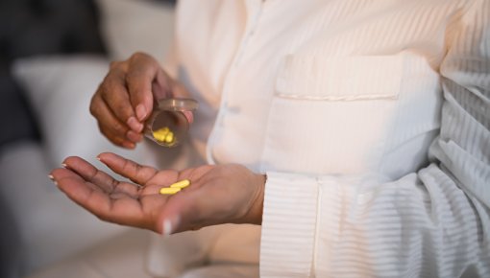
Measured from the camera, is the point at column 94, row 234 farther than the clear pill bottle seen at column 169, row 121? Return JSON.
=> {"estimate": true}
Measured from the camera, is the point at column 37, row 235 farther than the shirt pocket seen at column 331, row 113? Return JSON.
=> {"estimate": true}
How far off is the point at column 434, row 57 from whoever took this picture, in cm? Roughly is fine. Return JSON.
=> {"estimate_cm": 57}
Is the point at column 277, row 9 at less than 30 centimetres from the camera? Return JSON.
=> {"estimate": false}
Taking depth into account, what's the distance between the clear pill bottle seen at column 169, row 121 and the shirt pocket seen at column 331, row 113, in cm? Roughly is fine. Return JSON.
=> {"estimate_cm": 14}
